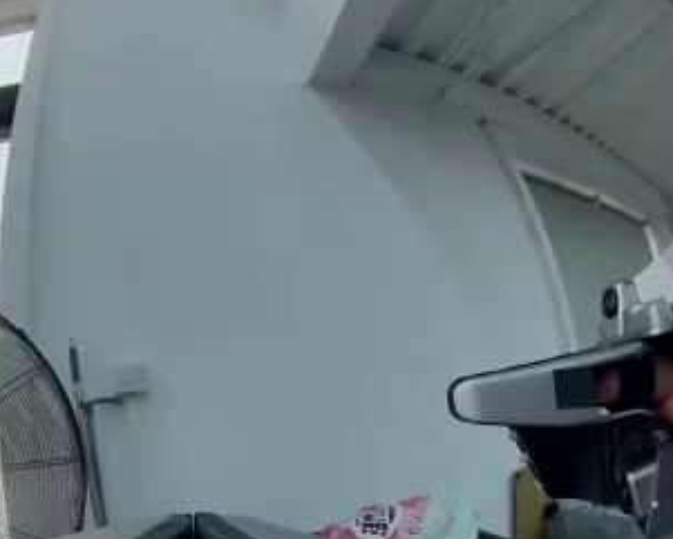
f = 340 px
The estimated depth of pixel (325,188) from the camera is 1.34 m.
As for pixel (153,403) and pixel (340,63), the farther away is pixel (340,63).
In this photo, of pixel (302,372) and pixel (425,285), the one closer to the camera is pixel (302,372).
